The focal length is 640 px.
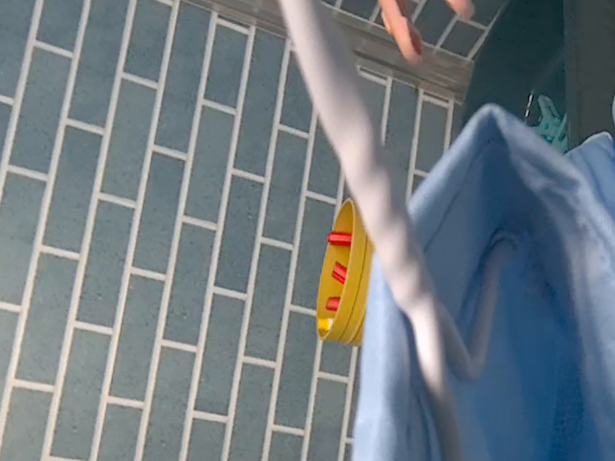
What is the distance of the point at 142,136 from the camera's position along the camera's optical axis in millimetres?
747

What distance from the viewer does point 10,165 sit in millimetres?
707

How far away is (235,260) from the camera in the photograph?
28.62 inches

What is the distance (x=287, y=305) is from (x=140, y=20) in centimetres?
31.9

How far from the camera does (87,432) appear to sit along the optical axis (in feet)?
2.099

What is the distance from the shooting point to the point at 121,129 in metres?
0.744

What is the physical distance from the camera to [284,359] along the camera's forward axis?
0.704m

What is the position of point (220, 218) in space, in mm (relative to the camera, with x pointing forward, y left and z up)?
(738, 89, 4)

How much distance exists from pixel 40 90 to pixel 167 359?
277 millimetres

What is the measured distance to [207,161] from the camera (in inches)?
29.69

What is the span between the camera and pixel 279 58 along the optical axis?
812 millimetres

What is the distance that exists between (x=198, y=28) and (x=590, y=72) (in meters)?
0.474

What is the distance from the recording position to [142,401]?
0.660 meters

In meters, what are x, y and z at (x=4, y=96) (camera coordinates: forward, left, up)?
(0.728, 0.285, 0.108)

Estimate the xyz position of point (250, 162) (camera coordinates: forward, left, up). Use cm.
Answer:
(76.5, 5.7, 6.1)
